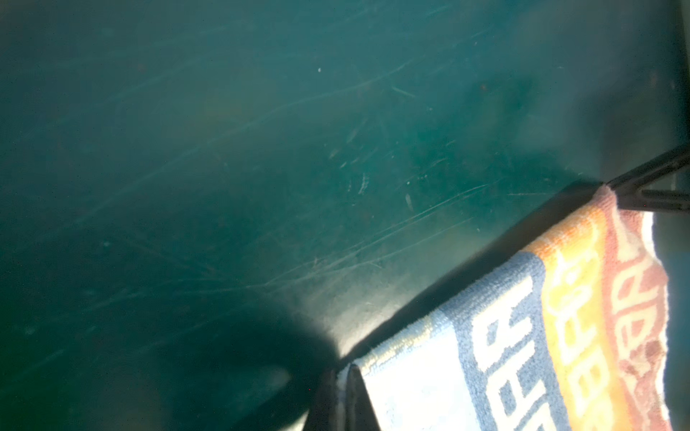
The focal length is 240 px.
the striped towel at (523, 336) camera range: 12.7 centimetres.
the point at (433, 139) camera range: 11.8 centimetres.
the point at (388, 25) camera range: 10.7 centimetres.
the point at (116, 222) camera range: 7.4 centimetres.
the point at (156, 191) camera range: 7.7 centimetres.
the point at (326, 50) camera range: 9.7 centimetres.
